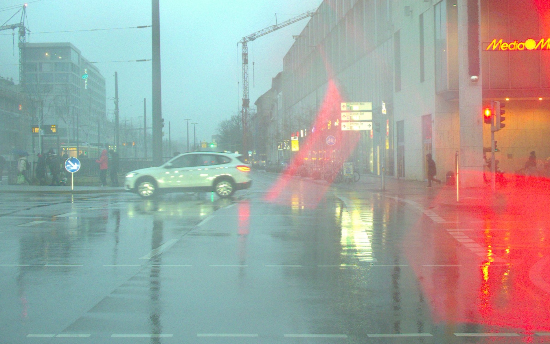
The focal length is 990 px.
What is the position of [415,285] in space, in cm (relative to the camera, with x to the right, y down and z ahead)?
(794, 639, 5626)

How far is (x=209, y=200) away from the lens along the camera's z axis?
3406 centimetres

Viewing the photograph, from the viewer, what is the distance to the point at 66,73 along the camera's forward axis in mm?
38958

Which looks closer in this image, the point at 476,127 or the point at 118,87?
the point at 118,87

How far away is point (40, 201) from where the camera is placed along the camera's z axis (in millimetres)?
38995

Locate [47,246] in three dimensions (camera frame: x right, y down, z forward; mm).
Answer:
(-8964, 2905, 38994)

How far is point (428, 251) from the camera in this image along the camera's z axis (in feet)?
185

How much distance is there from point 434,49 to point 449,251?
10.6 m

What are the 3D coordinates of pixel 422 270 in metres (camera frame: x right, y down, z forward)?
(8.36, 5.53, 56.28)

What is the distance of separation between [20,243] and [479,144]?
67.8 feet

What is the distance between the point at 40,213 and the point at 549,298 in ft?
101

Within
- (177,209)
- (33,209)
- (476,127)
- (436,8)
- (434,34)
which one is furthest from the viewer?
(434,34)

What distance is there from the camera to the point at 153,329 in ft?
27.5

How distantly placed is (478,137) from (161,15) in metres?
15.6

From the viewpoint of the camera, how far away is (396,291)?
5632cm

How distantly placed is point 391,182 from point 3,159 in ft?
72.3

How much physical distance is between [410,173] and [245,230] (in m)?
24.4

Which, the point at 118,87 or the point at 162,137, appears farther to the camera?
the point at 162,137

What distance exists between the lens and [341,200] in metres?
56.9

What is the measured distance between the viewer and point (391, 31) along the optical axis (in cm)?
5621

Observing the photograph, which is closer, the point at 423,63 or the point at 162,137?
the point at 162,137

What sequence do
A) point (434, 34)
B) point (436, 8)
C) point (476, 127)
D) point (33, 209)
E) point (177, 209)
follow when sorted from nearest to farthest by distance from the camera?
1. point (177, 209)
2. point (33, 209)
3. point (476, 127)
4. point (436, 8)
5. point (434, 34)

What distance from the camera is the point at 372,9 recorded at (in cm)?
5607
